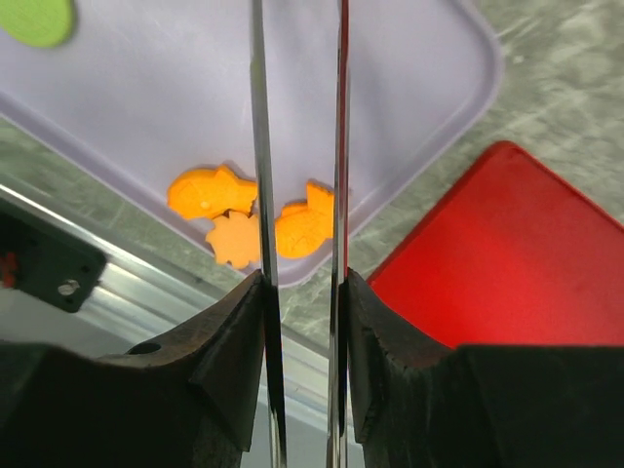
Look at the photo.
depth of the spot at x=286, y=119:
9 in
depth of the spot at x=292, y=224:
10 in
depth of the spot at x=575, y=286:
12 in
